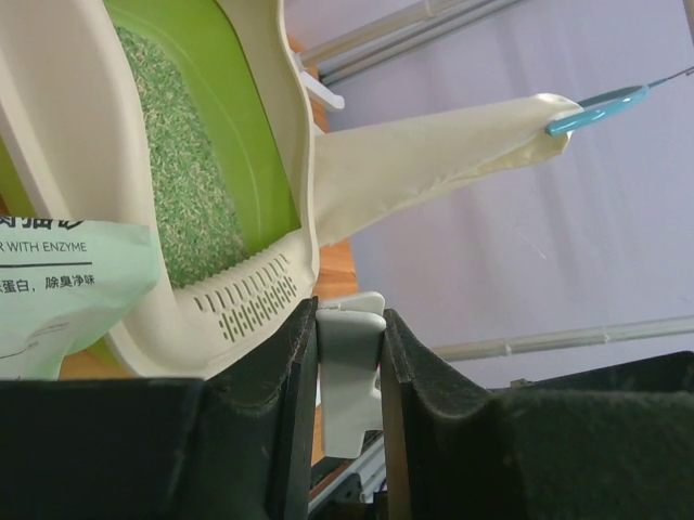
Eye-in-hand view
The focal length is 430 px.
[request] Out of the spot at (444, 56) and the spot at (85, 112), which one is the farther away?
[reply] The spot at (444, 56)
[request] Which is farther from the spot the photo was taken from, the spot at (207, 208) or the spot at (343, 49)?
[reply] The spot at (343, 49)
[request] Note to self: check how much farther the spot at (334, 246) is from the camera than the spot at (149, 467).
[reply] 723mm
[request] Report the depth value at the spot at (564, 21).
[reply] 717mm
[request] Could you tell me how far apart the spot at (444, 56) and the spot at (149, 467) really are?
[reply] 900mm
